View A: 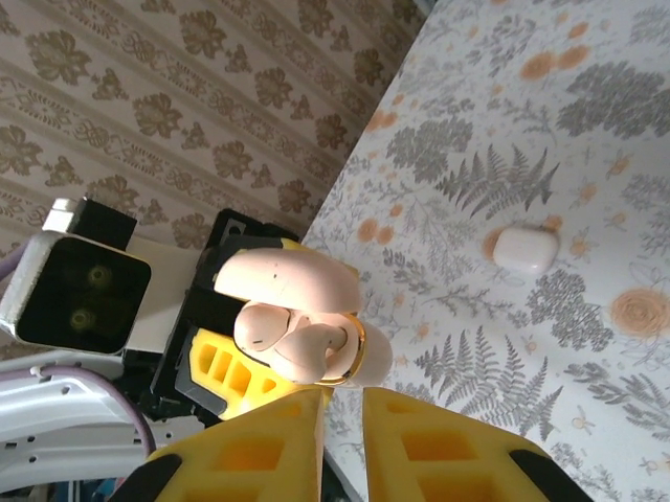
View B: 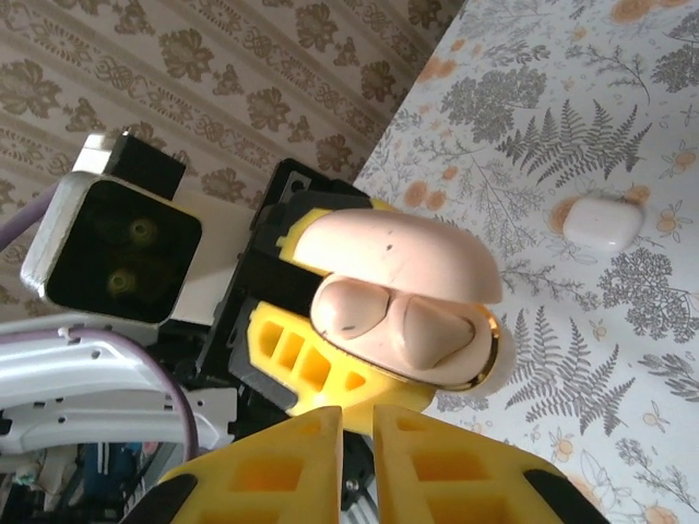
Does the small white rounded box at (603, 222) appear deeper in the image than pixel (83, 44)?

no

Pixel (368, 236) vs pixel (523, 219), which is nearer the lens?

pixel (368, 236)

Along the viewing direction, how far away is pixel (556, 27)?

504 mm

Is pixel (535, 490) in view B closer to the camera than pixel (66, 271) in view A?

yes

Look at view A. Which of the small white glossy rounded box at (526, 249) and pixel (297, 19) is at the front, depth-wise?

the small white glossy rounded box at (526, 249)

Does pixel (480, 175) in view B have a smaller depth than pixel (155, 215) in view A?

yes

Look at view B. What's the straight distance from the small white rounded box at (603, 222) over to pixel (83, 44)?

618 mm

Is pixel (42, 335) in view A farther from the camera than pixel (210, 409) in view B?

no

